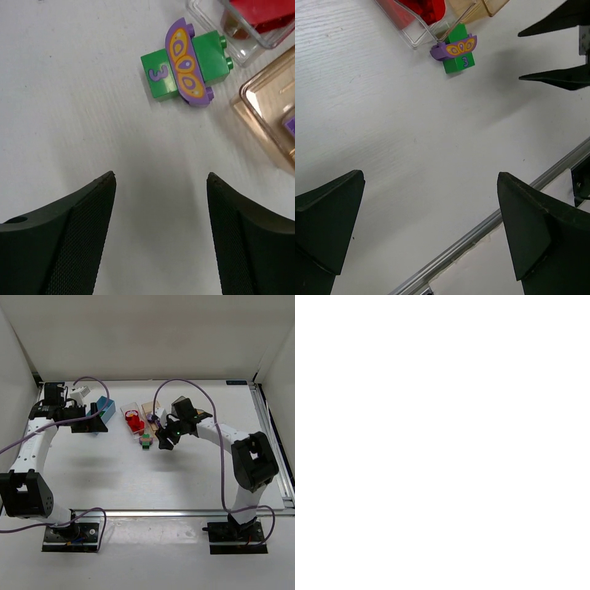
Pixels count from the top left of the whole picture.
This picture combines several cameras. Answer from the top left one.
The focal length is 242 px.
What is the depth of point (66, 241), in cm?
8.2
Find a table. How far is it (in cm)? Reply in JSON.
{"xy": [65, 92], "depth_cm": 21.3}
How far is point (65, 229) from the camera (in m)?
0.082
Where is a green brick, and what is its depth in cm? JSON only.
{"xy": [215, 56], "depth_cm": 16.9}
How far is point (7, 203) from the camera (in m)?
0.230
